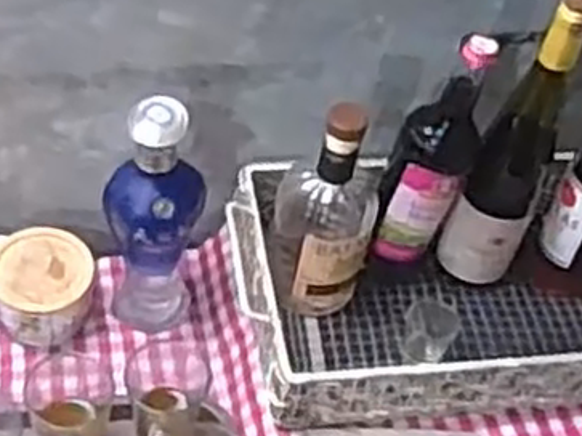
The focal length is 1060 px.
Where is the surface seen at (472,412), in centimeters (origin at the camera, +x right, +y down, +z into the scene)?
(16.1, 17.4, 95.0)

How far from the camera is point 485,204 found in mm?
989

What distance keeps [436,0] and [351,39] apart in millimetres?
80

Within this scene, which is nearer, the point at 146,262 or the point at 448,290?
the point at 146,262

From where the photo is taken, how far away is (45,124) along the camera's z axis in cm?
95.3

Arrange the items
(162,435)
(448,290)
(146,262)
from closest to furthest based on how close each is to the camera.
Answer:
1. (162,435)
2. (146,262)
3. (448,290)

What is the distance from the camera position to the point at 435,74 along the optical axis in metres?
0.996

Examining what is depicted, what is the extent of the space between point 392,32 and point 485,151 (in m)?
0.137

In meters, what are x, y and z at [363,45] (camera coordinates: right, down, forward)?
(0.064, -0.153, 0.950)

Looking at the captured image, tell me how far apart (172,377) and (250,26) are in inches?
13.18

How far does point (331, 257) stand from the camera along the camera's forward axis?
37.63 inches

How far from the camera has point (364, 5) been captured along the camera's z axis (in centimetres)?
91.6

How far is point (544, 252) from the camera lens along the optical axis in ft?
3.388

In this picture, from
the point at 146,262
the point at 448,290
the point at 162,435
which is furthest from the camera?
the point at 448,290

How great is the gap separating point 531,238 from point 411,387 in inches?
8.14

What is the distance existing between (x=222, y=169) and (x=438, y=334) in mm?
260

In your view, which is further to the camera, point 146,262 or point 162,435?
point 146,262

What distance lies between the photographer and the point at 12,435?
0.858 m

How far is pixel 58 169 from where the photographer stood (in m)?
0.997

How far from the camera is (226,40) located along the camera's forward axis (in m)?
0.915

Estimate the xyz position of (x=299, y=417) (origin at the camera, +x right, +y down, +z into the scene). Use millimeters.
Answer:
(7, 173, 910)

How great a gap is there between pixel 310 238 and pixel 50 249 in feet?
0.825
